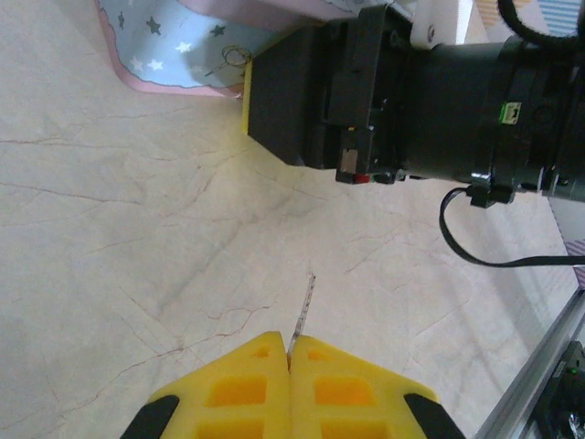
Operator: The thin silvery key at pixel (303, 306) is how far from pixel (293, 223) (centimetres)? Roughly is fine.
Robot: Straight line: 5 centimeters.
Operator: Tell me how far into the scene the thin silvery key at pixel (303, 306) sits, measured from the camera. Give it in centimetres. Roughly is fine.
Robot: About 21 centimeters from the camera.
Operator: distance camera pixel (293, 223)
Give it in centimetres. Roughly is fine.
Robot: Looks like 22 centimeters.
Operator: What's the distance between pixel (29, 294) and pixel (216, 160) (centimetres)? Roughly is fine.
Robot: Approximately 10 centimeters.
